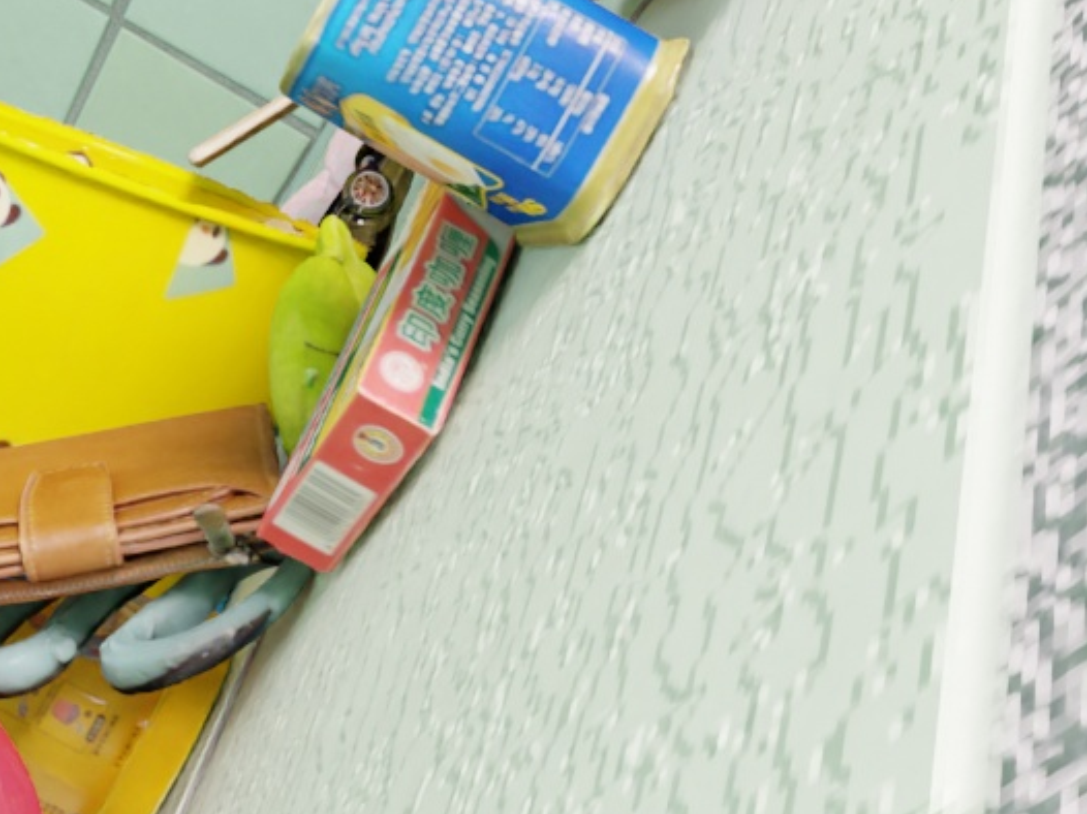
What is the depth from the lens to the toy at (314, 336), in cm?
63.4
